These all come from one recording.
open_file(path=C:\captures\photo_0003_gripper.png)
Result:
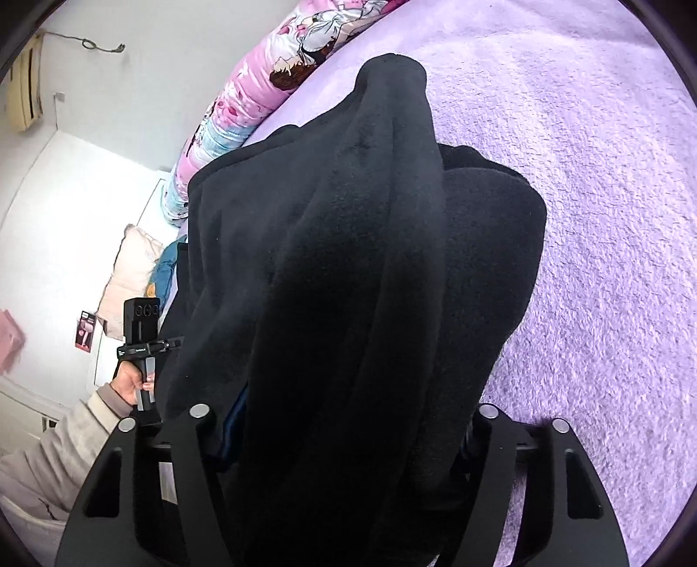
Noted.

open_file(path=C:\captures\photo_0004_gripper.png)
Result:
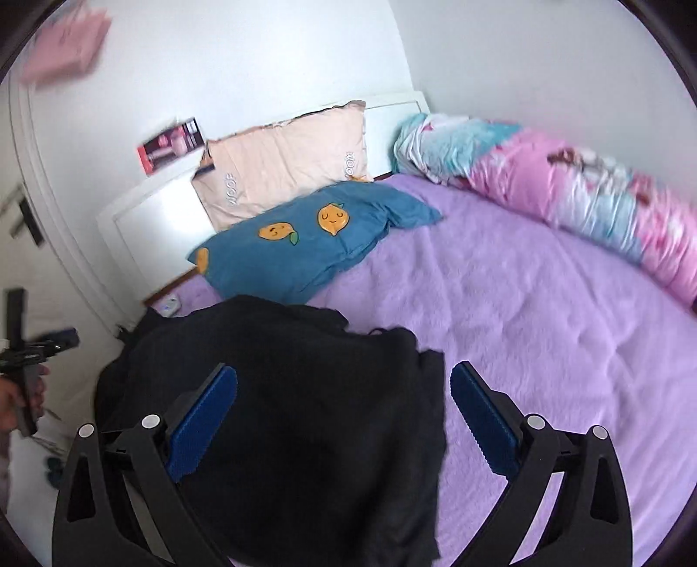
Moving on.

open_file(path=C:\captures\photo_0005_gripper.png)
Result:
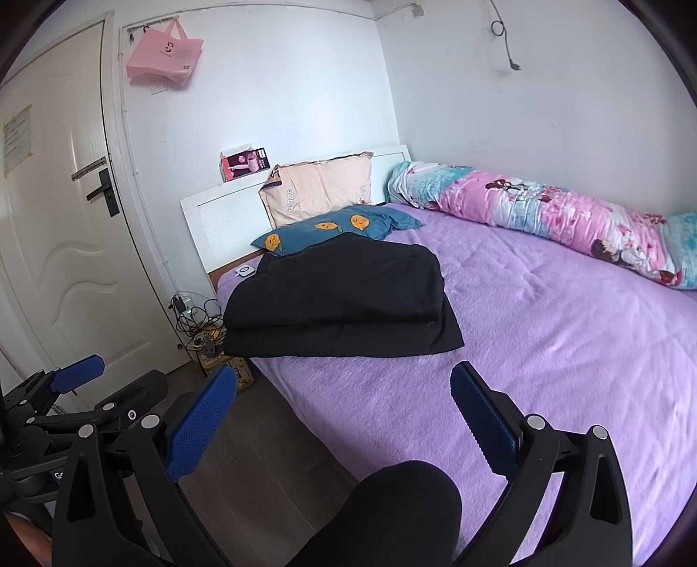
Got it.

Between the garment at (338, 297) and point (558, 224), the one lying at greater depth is point (558, 224).
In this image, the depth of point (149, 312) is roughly 42.9 inches.
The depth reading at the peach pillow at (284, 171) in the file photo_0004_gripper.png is 30.2 inches.
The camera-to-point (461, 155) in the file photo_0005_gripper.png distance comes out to 55.2 inches.
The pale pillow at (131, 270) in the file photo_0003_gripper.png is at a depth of 45.4 inches.
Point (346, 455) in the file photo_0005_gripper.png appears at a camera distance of 19.1 inches.
